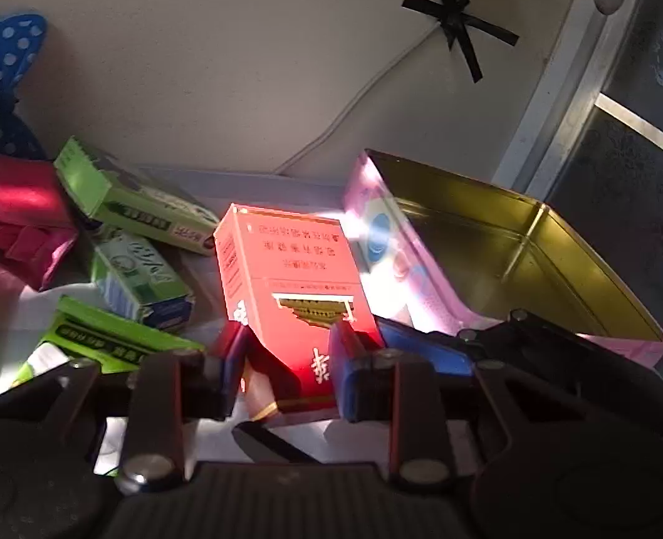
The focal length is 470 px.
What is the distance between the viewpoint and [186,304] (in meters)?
0.282

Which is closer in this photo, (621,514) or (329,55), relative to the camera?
(621,514)

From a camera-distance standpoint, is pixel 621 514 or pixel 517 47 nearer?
pixel 621 514

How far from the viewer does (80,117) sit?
1.305 ft

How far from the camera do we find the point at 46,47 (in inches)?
13.15

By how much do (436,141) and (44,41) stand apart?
541mm

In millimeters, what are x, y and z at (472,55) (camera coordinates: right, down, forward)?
(206, -295, 589)

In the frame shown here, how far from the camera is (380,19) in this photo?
19.25 inches

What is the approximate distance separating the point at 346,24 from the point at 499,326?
0.419 meters

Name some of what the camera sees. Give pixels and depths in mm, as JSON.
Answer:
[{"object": "open pink tin", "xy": [518, 253], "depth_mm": 633}, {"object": "red cigarette box", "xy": [289, 278], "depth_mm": 163}, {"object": "magenta pouch", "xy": [17, 222], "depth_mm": 233}, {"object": "wall", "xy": [236, 9], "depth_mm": 405}]

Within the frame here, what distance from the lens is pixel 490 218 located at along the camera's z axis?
2.087 feet

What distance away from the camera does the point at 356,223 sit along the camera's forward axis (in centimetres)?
50.2

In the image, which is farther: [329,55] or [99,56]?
[329,55]

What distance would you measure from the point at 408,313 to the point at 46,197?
27.9cm

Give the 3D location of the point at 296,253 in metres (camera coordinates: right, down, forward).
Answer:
(-0.013, -0.006, 0.173)

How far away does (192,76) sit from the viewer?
0.433 metres

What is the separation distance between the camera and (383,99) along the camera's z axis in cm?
57.1

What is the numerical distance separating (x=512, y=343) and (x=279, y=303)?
93mm
